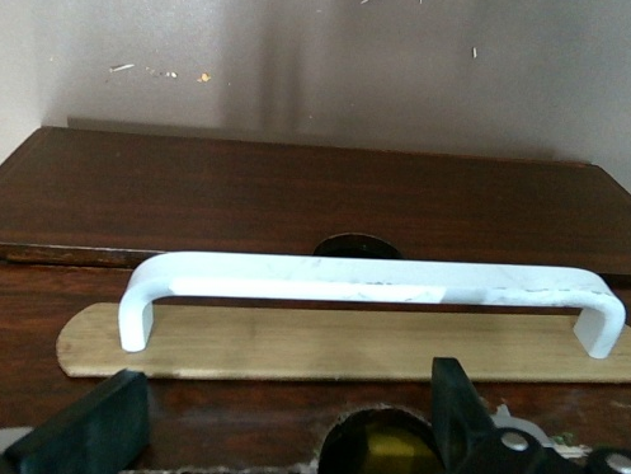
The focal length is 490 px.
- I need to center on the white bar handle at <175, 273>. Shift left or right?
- Left.
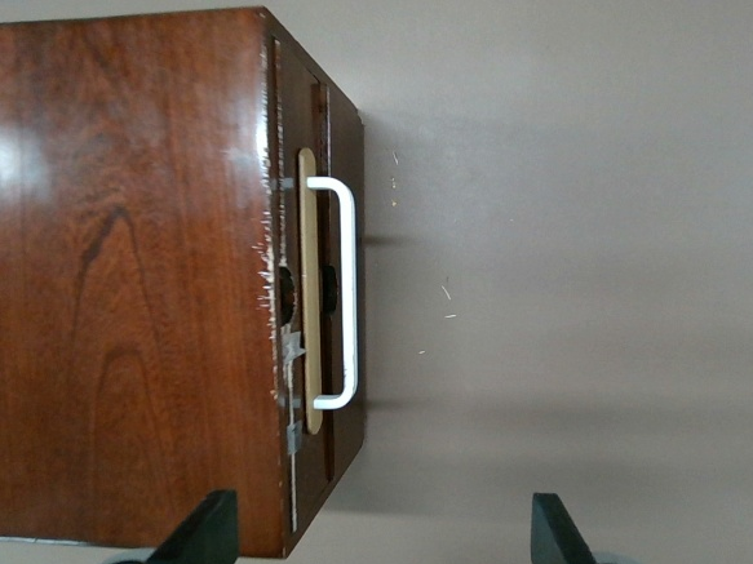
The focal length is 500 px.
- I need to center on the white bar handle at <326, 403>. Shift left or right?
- Left.
